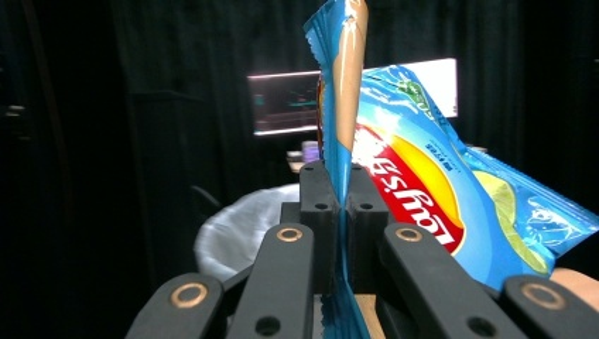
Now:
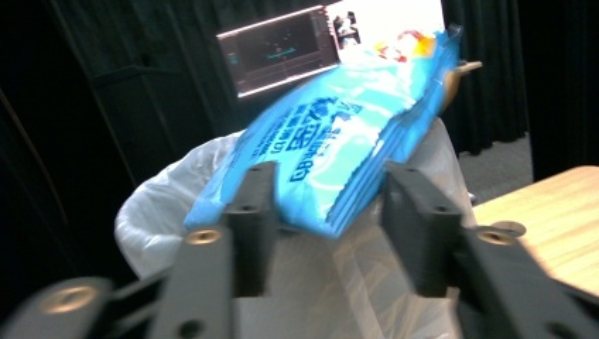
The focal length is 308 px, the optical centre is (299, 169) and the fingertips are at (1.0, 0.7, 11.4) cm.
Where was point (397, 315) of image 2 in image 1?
out of view
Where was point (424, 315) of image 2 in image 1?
out of view
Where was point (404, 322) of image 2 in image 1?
out of view
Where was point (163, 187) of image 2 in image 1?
[223, 227]
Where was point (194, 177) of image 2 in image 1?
[246, 222]
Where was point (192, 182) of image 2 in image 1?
[243, 225]
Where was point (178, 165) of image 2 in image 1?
[237, 211]
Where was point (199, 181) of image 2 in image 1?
[248, 225]
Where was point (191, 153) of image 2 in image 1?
[246, 200]
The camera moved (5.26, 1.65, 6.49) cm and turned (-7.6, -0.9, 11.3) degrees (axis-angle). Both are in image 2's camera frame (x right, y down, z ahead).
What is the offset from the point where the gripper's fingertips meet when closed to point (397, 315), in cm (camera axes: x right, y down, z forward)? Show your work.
Same point in image 1: out of view, so can't triangulate
Depth ~ 15.2 cm
Right of the camera = (x - centre x) * depth / focal length = (397 - 299) * 15.2 / 308 = 4.8 cm
Down from the camera = (y - centre y) * depth / focal length = (315 - 169) * 15.2 / 308 = 7.2 cm
From the fingertips = (right, down, depth) - fingertips = (4.8, 7.2, 15.2) - (1.0, 0.7, 11.4) = (3.8, 6.5, 3.8) cm
Would the fingertips close on that exact spot? no
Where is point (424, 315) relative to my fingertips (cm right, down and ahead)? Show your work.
Same point in image 1: out of view, so can't triangulate
Depth ~ 15.4 cm
Right of the camera = (x - centre x) * depth / focal length = (424 - 299) * 15.4 / 308 = 6.2 cm
Down from the camera = (y - centre y) * depth / focal length = (315 - 169) * 15.4 / 308 = 7.3 cm
From the fingertips = (right, down, depth) - fingertips = (6.2, 7.3, 15.4) - (1.0, 0.7, 11.4) = (5.2, 6.6, 4.0) cm
Would the fingertips close on that exact spot? no
